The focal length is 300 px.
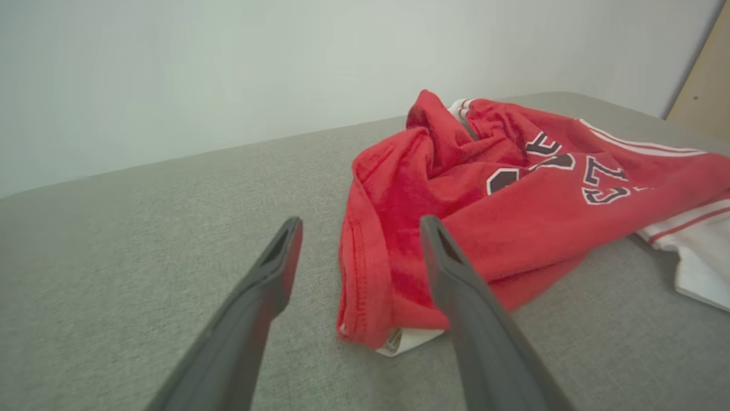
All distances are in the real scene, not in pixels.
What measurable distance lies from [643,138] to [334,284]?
42.2cm

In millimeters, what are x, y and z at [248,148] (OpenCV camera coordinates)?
(-152, -75, 377)

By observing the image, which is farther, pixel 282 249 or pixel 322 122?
pixel 322 122

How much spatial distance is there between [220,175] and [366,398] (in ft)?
0.868

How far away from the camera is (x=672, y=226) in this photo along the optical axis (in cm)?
22.7

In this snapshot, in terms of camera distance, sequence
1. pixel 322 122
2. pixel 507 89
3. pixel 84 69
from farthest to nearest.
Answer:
pixel 507 89 > pixel 322 122 > pixel 84 69

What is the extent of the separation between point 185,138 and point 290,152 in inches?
11.41

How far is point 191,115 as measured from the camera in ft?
1.652

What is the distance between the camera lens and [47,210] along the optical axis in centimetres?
27.3

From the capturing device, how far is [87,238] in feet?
0.758

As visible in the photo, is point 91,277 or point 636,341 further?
point 91,277

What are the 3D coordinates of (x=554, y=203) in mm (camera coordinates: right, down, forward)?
(140, -1, 215)

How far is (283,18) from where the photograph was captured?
19.25 inches

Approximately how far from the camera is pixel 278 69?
0.525m

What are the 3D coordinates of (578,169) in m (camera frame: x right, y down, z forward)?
(0.179, -0.030, 0.245)

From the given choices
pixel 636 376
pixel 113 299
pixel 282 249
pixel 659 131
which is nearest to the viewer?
pixel 282 249

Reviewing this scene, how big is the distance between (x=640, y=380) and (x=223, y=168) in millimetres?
381

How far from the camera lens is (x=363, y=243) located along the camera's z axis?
0.510 ft

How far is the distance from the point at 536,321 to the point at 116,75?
0.618 m

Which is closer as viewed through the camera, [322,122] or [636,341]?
[636,341]

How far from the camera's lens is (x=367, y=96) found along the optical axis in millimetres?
615

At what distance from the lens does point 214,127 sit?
0.526 metres

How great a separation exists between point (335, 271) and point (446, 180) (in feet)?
0.375
